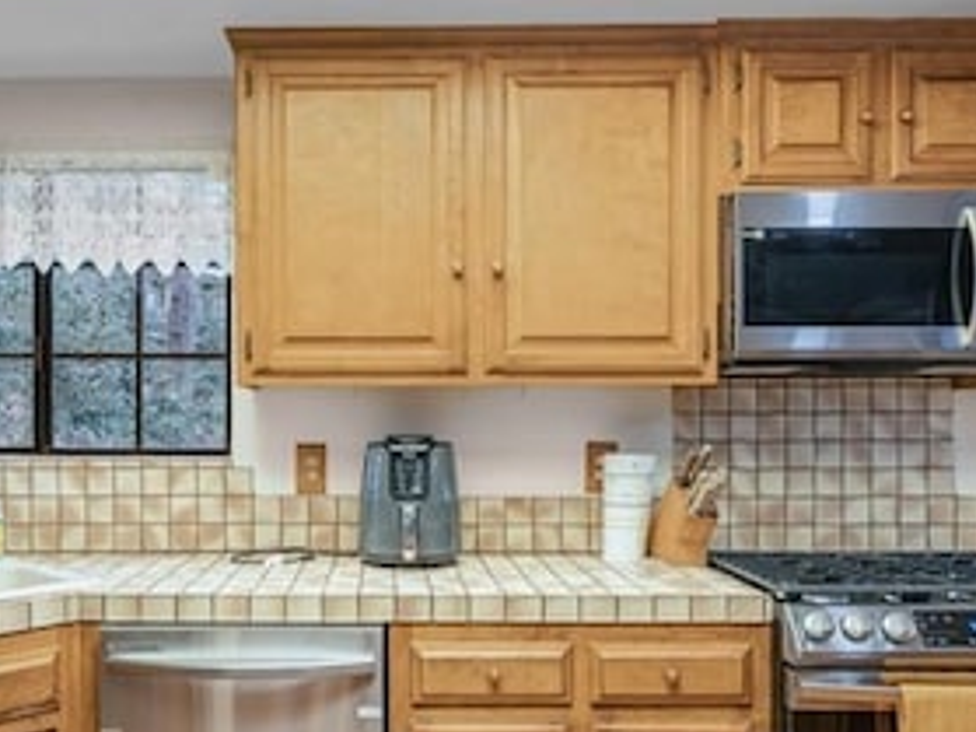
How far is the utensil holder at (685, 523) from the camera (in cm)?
264.8
